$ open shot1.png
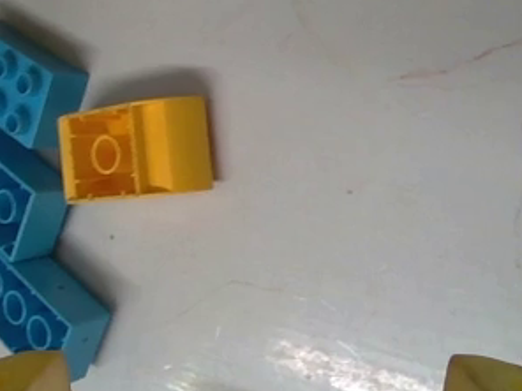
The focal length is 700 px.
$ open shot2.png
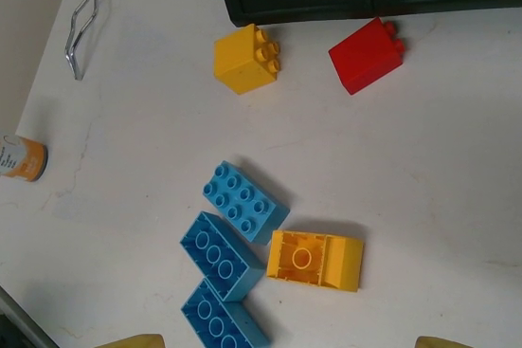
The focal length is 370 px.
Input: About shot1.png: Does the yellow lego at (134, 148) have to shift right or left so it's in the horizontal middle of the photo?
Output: right
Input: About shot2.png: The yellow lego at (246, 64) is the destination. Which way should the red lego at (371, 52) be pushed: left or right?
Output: left
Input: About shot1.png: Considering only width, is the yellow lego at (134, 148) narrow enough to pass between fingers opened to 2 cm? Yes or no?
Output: No
